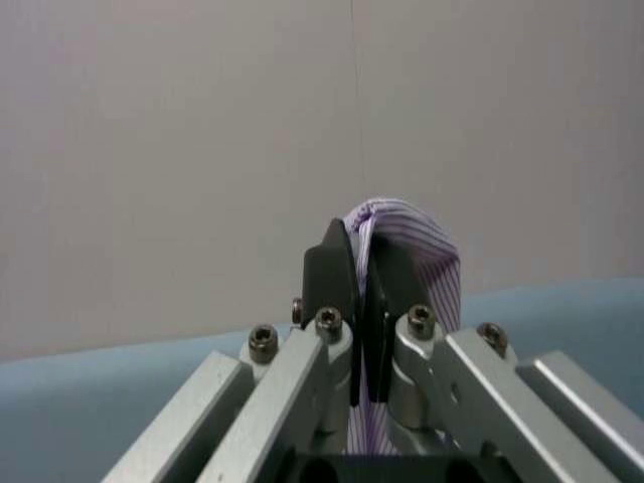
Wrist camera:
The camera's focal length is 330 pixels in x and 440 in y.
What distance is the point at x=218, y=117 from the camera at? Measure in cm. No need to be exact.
69 cm

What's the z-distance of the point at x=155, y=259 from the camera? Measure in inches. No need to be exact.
27 in

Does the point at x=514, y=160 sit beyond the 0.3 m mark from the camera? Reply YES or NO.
YES

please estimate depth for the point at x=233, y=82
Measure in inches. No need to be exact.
27 in

